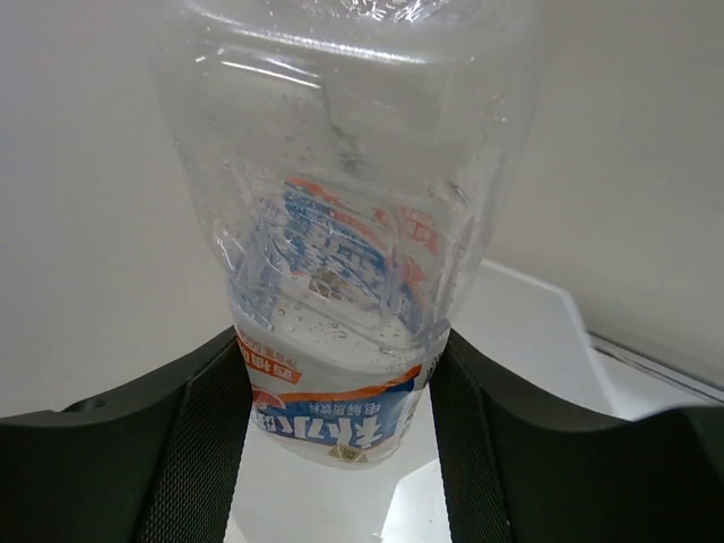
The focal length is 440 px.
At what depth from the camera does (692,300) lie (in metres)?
0.42

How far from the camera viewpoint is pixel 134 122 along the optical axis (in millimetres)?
464

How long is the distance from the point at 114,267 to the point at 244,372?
45.5 centimetres

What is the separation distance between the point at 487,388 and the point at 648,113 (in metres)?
0.35

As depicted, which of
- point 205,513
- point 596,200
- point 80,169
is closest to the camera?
point 205,513

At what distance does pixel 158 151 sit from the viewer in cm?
49.4

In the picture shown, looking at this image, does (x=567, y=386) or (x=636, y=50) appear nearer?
(x=636, y=50)

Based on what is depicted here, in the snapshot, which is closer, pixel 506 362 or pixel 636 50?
pixel 636 50

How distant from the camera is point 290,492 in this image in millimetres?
514

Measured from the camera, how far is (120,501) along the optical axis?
6.6 centimetres

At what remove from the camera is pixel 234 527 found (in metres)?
0.50

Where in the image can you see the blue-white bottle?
[341, 284]

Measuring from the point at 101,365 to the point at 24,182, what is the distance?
23.5cm

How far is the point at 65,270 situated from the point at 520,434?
0.54m

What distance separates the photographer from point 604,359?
525 mm

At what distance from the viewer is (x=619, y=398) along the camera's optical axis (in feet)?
1.60

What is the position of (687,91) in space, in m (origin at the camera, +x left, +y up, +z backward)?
(-0.228, 0.131, -0.307)

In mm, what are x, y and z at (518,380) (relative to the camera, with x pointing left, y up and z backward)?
(-33, -22, -94)
